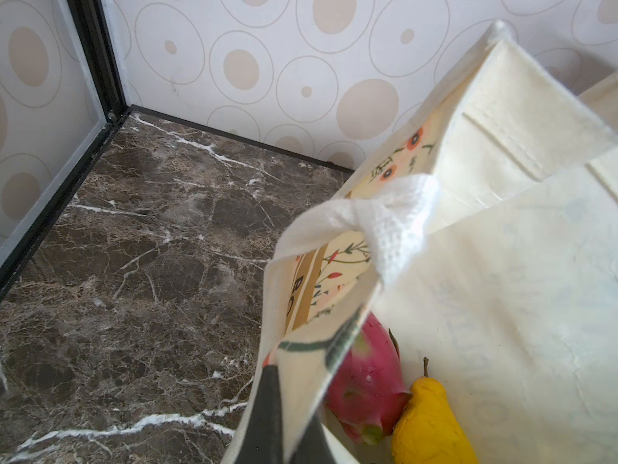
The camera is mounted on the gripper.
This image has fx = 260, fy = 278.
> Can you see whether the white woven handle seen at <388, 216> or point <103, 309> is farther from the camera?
Point <103, 309>.
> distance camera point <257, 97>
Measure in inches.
17.6in.
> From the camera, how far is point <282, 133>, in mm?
499mm.
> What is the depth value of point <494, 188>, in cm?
15.1cm.
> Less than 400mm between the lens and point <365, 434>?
Yes.
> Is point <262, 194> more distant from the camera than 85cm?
No.
